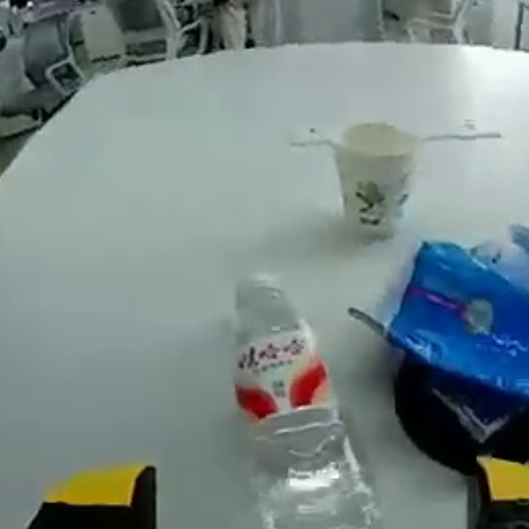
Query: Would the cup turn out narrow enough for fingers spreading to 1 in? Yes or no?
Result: No
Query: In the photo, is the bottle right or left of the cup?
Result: left
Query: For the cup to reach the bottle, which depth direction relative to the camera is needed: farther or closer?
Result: closer
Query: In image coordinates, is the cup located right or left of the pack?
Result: left
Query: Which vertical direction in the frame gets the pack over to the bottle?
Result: down
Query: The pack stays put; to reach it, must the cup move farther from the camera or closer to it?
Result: closer
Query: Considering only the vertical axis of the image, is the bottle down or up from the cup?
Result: down
